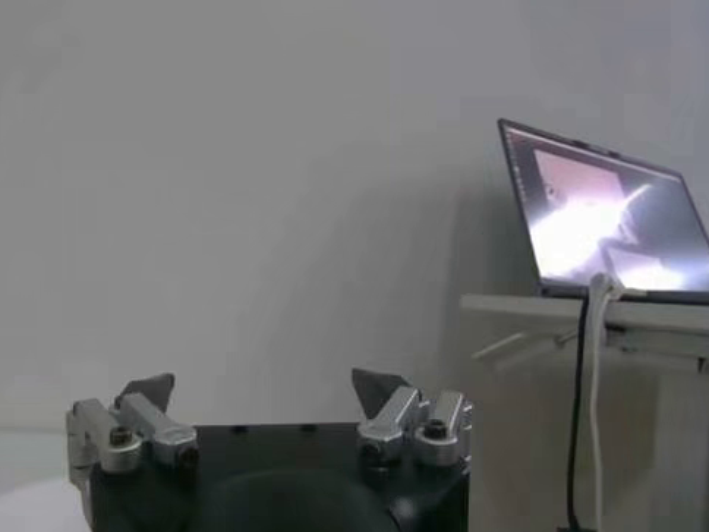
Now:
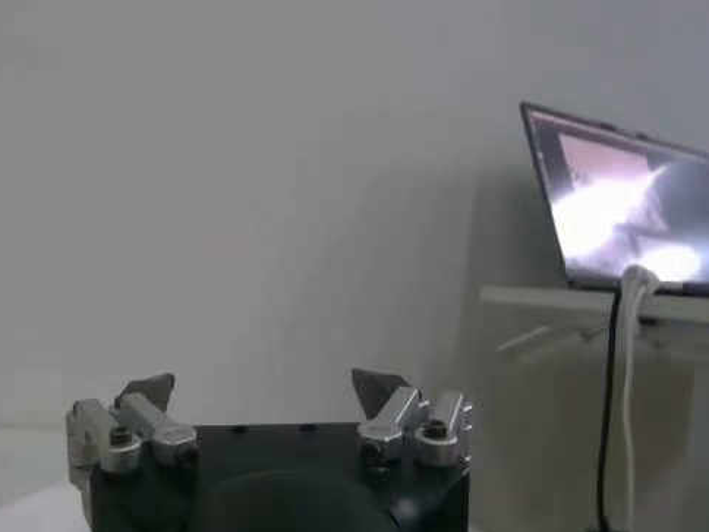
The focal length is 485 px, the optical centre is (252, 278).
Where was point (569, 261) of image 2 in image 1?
[544, 271]
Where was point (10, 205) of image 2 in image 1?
[2, 210]
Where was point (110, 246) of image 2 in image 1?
[100, 252]
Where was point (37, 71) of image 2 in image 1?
[31, 80]
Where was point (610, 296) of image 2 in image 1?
[579, 303]
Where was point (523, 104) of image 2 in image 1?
[501, 121]
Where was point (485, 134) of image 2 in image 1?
[465, 149]
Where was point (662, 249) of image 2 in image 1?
[633, 262]
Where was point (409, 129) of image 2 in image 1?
[392, 143]
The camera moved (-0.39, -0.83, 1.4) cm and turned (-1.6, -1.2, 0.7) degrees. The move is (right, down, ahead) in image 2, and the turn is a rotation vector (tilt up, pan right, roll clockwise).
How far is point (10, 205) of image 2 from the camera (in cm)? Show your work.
Same point in image 1: (2, 210)
Lens distortion: small
Corrected for the turn = (2, 210) rotated by (1.6, 1.2, -0.7) degrees = (13, 200)
Shift in y = 200 - 205 = -5 px, too small to triangulate
Depth by eye ≈ 52.7 cm
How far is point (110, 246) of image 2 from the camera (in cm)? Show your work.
Same point in image 1: (100, 252)
Lens distortion: small
Corrected for the turn = (100, 252) rotated by (1.6, 1.2, -0.7) degrees = (110, 240)
Shift in y = 240 - 246 = -6 px, too small to triangulate
Depth by eye ≈ 55.3 cm
